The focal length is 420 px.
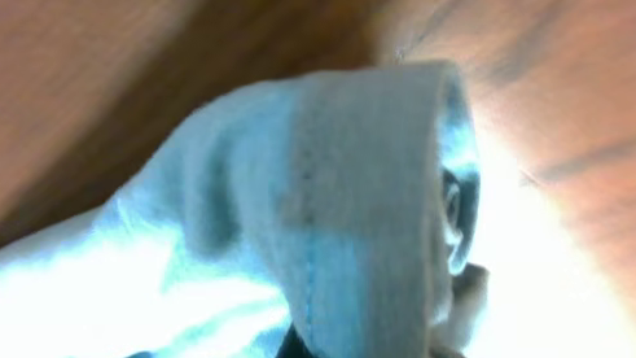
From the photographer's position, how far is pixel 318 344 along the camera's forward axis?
6.5 centimetres

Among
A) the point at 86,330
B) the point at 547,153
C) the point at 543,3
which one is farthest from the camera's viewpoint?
the point at 86,330

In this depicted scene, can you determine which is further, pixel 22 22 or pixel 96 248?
pixel 96 248

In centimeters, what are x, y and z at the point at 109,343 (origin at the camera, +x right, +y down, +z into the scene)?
(-7.3, 5.7, 15.5)

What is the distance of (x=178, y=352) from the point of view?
0.155m

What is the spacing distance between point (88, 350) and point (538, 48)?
0.579 ft

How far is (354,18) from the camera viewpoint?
103 mm

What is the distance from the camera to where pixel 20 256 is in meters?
0.141

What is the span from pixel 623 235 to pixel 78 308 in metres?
0.185

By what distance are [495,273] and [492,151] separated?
2.08 inches

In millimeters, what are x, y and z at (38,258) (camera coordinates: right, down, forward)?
(-88, 25, 139)

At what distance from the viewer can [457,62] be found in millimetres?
107

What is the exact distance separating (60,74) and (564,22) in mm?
132

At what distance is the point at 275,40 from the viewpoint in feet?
0.351

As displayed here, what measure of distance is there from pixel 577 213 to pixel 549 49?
5.9 cm

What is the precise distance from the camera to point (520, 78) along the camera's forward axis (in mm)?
108

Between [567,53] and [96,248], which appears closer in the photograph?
[567,53]

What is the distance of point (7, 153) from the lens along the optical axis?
131mm

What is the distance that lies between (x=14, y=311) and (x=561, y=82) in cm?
18.3

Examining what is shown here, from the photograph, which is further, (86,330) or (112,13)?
(86,330)

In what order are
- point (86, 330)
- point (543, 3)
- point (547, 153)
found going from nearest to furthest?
point (543, 3) < point (547, 153) < point (86, 330)

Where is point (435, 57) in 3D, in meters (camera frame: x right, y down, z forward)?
(0.031, -0.032, 0.107)

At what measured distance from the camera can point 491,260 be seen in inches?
5.77
